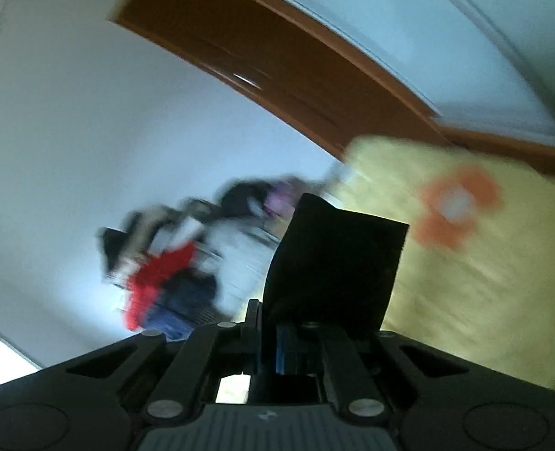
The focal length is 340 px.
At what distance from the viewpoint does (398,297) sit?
26.5 cm

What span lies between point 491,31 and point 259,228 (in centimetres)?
172.1

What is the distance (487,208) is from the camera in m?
0.219

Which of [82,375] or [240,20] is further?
[240,20]

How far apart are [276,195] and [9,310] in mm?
2697

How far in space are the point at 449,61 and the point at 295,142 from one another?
5.397 feet

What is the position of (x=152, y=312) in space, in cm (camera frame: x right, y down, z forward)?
(-72.2, 50.3, 186.0)

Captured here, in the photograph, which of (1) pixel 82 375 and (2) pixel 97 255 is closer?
(1) pixel 82 375

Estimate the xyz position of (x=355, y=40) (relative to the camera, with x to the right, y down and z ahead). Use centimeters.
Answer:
(28.7, -67.3, 109.7)

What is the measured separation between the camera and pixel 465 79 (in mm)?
751

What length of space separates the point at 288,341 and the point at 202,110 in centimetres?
236.8

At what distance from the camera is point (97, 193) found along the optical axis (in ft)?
7.762

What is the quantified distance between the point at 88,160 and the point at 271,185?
1401 millimetres

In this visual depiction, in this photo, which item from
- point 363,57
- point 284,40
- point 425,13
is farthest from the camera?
point 284,40

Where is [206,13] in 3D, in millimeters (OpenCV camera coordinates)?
(-477, -1460, 1999)

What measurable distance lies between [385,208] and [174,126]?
7.180ft

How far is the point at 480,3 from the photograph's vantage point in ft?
1.362

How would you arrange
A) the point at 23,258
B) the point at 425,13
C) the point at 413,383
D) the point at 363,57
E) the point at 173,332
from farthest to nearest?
the point at 23,258, the point at 173,332, the point at 363,57, the point at 425,13, the point at 413,383

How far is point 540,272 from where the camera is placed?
152 mm

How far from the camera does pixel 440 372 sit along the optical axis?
0.069 meters

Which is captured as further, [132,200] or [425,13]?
[132,200]

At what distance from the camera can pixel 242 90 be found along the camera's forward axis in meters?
2.200

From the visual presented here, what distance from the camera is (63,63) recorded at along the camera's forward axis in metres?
2.051
